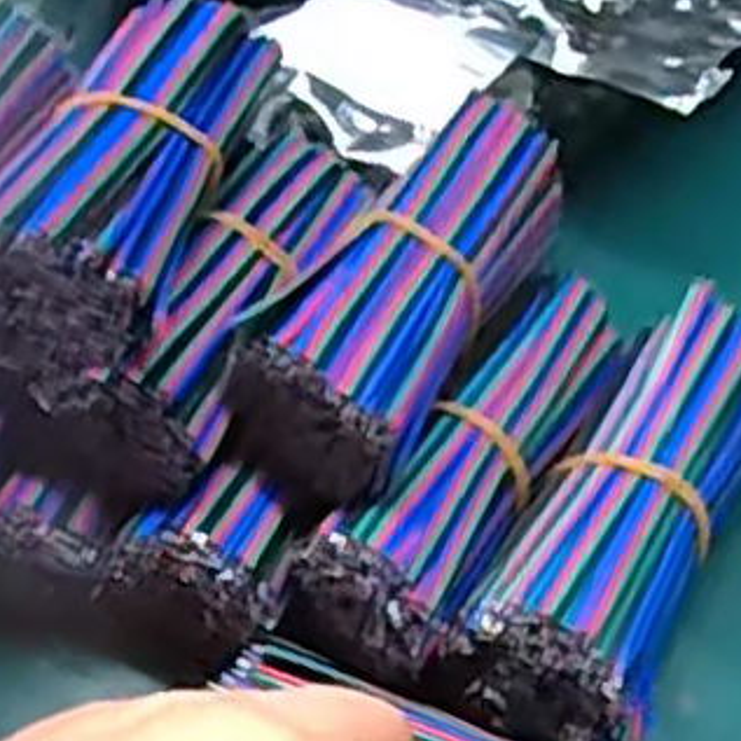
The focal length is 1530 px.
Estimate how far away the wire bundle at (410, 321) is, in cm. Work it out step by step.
Edges: (514, 104), (267, 478)
True size ≈ 9.9 cm
Apparent size = √((514 - 267)² + (478 - 104)²) = 448 px
Distance = focal length · true size / apparent size = 1530 · 9.9 / 448 = 33.8 cm
